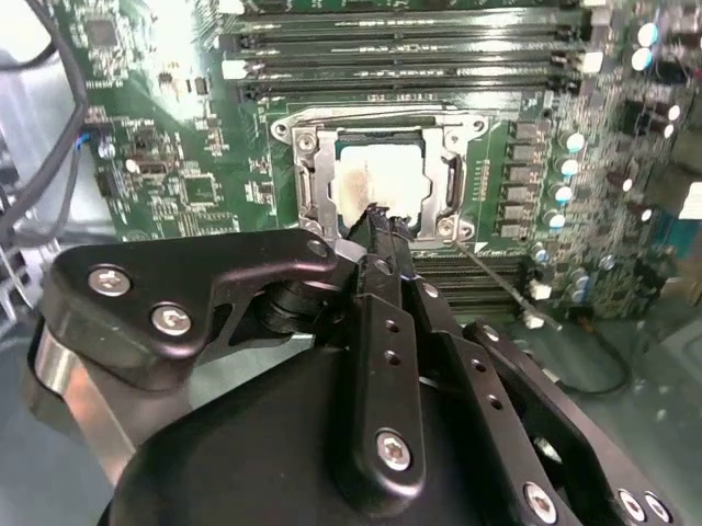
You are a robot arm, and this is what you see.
> is the surface at <95, 361> nearer to camera compared to the surface at <623, 161>
Write 1 for yes and 0 for no.
1
> Could you tell me how far apart the surface at <404, 184> and the cpu cover at <313, 181> really are? Give it in centimetres.
4.5 cm
> Compute the depth of the cpu cover at <313, 181> in camera coordinates. Give it in centimetres.
21.5 cm
> Who's closer to the camera, the surface at <44, 430> or the surface at <495, 471>?
the surface at <495, 471>
> So how far away from us is the surface at <527, 149> in this picture? Give it in centimetres.
20.6 cm
> How far is the surface at <404, 184> from where the picture was taken? Give it in centimetres.
21.3 cm
